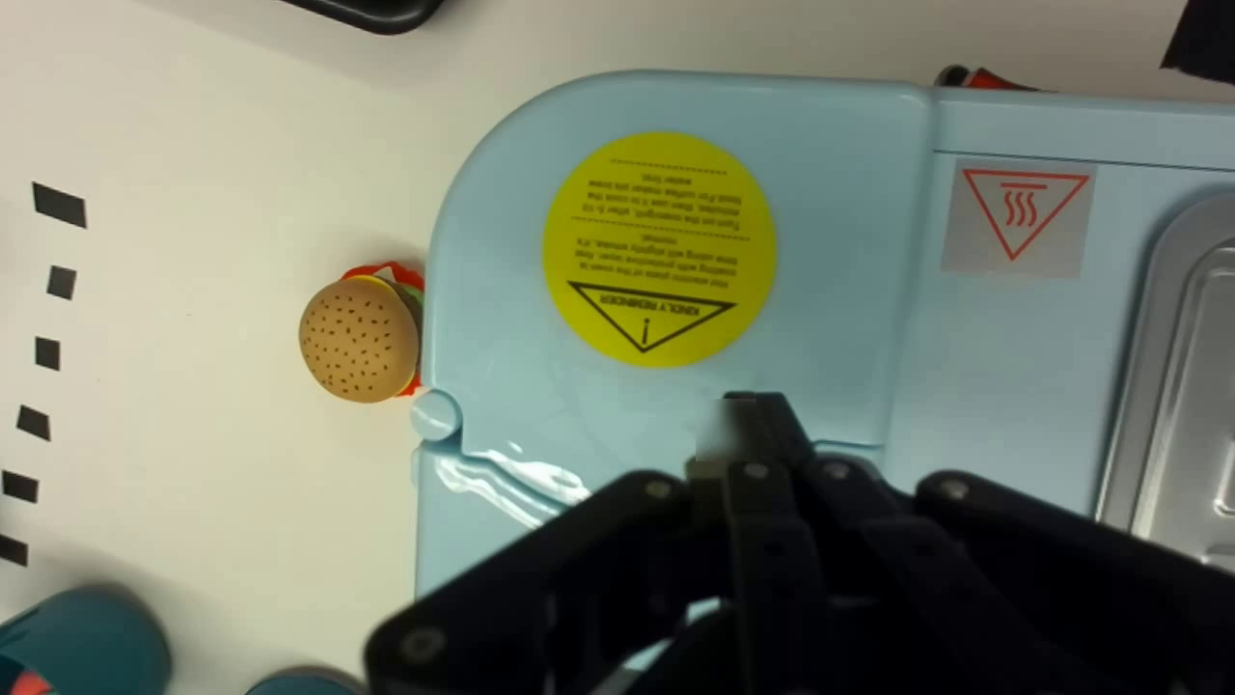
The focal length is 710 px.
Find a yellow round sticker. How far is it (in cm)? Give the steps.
Location: (658, 228)
Edge pixels: (659, 132), (659, 367)
Span in pixels = 367 - 132 = 235 px
Actual span: about 6.5 cm
Depth = focal length * actual span / span in pixels = 710 * 6.5 / 235 = 19.6 cm
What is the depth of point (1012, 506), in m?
0.12
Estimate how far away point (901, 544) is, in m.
0.10
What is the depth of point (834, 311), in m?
0.19
